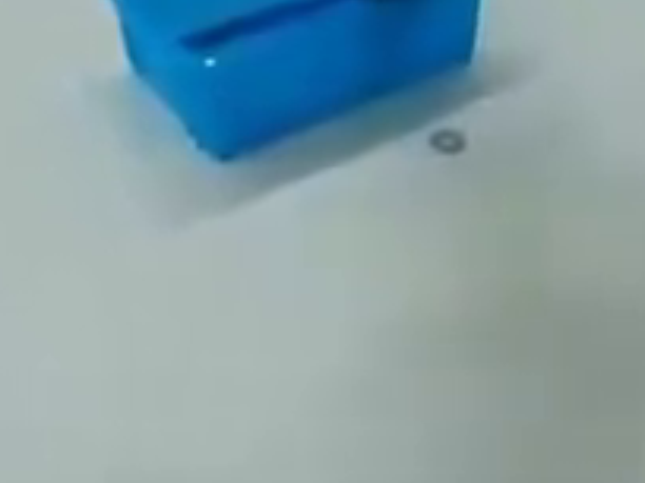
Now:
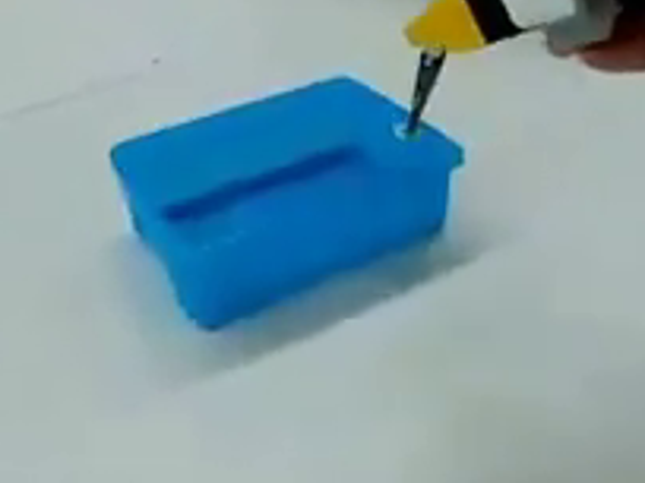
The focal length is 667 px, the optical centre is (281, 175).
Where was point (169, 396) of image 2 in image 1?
[180, 231]
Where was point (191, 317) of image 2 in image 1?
[201, 148]
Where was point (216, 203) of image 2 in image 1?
[219, 38]
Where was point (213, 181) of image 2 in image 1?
[214, 15]
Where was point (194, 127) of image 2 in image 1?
out of view
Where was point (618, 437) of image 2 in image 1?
out of view
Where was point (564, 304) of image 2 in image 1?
[605, 133]
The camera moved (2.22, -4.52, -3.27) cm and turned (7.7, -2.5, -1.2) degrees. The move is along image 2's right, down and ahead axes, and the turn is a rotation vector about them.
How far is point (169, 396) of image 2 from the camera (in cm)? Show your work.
In image 1: (180, 231)
Lens distortion: too large to triangulate
Depth ≈ 29.5 cm
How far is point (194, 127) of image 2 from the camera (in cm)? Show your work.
In image 1: out of view, so can't triangulate
Depth ≈ 39.6 cm
